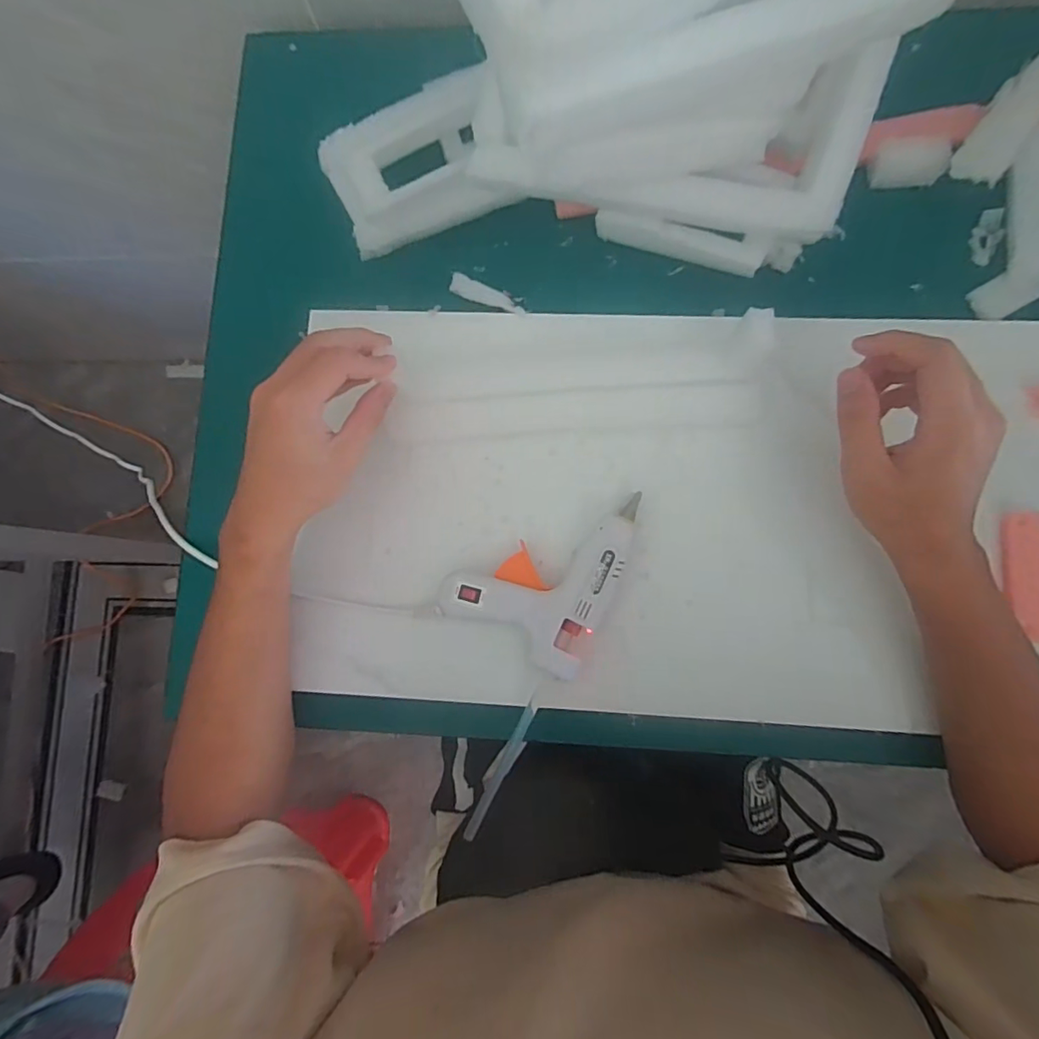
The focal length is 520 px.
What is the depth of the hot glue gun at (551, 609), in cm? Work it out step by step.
Edges: (640, 492), (546, 672)
Real span ≈ 14.5 cm
Span in the image = √((640 - 546)² + (672 - 492)²) = 203 px
Depth = focal length × real span / span in the image = 520 × 14.5 / 203 = 37.1 cm
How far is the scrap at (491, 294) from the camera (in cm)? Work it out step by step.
Edges: (451, 281), (524, 313)
Real span ≈ 6.4 cm
Span in the image = √((524 - 451)² + (313 - 281)²) = 80 px
Depth = focal length × real span / span in the image = 520 × 6.4 / 80 = 41.6 cm
